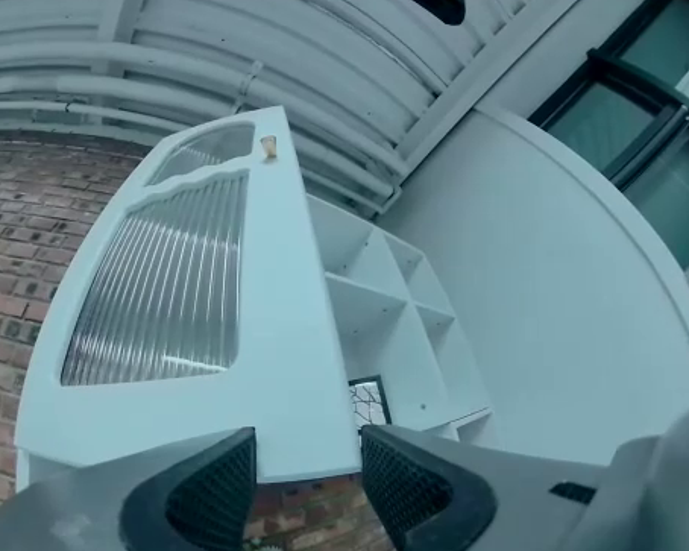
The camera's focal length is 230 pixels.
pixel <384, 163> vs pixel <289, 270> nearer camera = Pixel <289, 270>
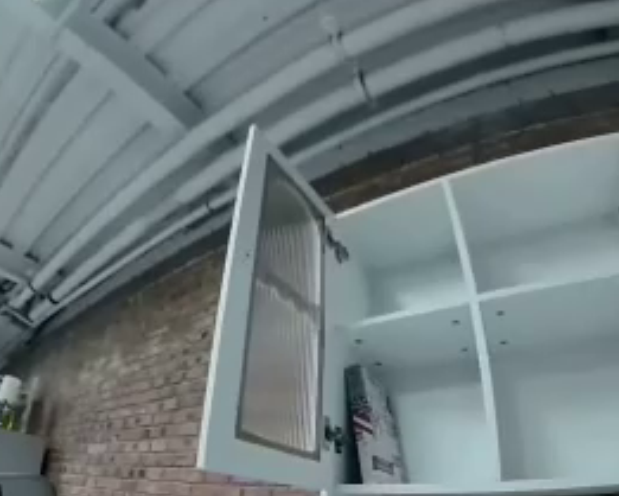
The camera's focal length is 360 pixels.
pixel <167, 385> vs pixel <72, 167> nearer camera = Pixel <167, 385>
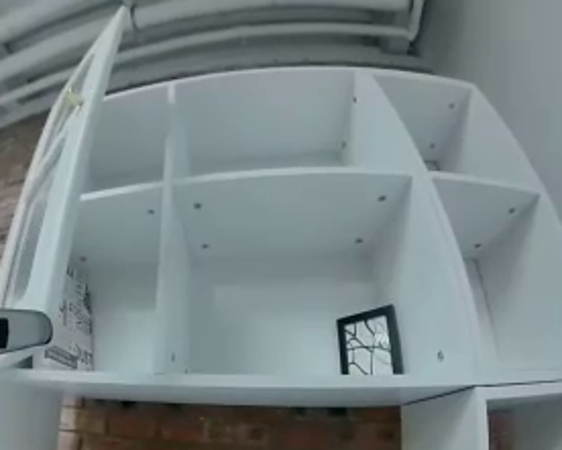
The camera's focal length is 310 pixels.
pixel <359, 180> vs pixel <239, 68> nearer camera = Pixel <359, 180>
